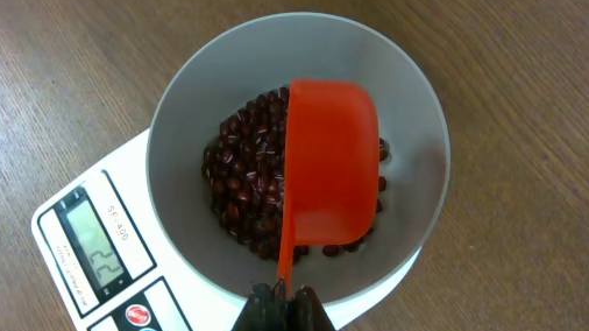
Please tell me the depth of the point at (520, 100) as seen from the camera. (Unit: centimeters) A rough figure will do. 23 centimeters, roughly.
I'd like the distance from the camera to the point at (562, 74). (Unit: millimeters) Around 235 millimeters.
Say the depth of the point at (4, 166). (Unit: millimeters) Estimated at 253 millimeters.
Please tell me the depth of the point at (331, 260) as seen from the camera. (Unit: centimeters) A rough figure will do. It's about 18 centimeters away.
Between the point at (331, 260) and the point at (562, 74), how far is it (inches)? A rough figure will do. Just about 7 inches.
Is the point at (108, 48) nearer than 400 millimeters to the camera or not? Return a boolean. True
